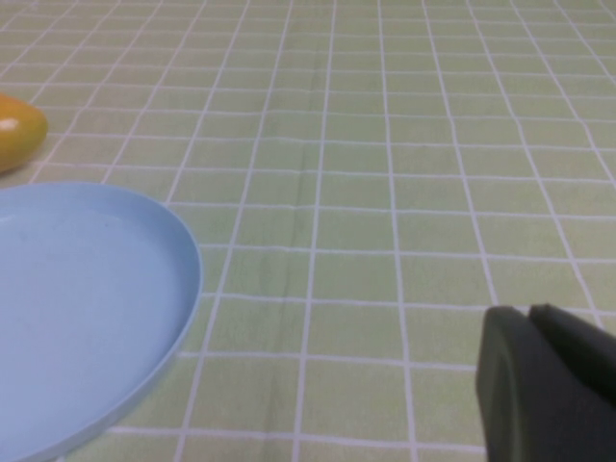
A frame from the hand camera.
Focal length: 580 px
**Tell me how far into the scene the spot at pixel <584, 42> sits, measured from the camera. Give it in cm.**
59.8

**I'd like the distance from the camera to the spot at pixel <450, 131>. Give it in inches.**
18.1

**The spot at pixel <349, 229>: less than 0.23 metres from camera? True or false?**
False.

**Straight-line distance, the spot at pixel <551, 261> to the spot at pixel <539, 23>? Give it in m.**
0.404

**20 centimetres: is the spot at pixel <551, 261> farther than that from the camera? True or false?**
True.

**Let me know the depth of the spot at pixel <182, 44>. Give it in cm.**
59.2

